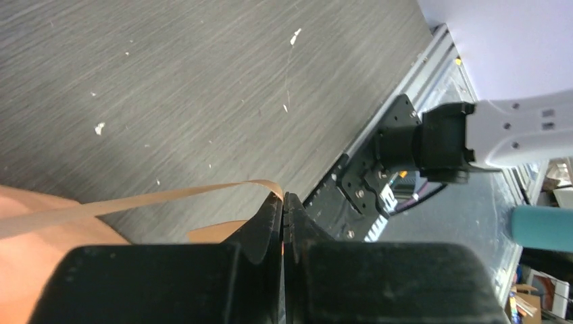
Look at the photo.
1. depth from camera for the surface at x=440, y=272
32 millimetres
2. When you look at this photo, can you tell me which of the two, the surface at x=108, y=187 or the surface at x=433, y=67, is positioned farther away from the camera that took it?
the surface at x=433, y=67
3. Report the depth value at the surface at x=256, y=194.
312 millimetres
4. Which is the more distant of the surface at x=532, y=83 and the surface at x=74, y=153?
the surface at x=532, y=83
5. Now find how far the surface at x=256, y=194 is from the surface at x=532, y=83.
557 millimetres
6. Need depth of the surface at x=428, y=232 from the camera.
493 millimetres
